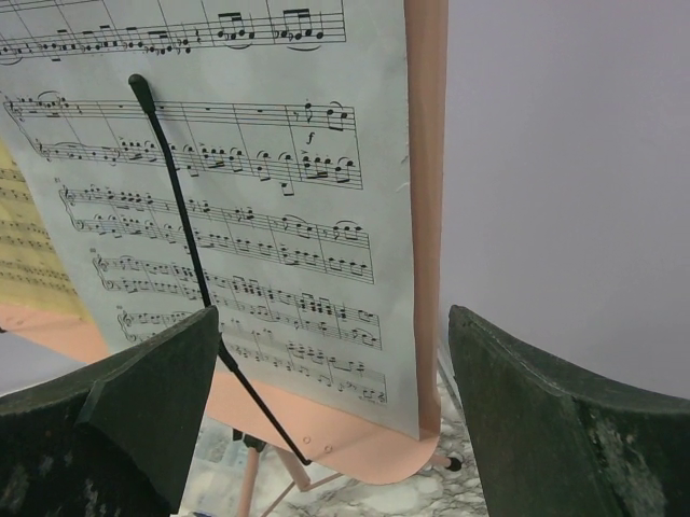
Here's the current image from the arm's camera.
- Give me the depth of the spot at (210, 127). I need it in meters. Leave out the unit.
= 0.151
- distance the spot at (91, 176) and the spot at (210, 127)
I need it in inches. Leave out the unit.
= 3.4
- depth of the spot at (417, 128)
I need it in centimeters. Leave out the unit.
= 12.1
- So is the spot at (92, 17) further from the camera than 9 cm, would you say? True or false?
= True
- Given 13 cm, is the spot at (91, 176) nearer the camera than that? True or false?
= False
